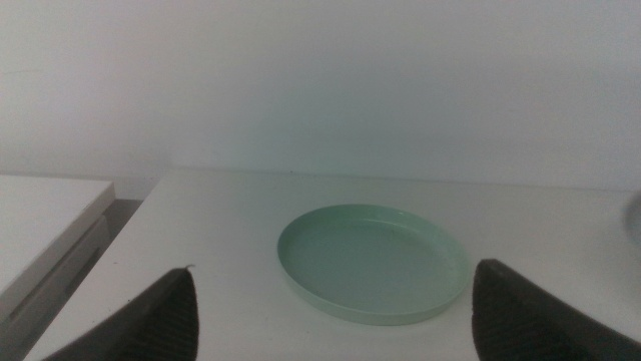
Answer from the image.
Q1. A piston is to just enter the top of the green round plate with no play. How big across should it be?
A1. 17.9 cm

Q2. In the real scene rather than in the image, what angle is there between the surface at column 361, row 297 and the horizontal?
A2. 0°

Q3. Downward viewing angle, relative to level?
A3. 25°

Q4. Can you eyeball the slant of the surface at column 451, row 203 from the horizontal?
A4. 0°

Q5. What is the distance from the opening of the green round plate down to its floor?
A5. 1.6 cm

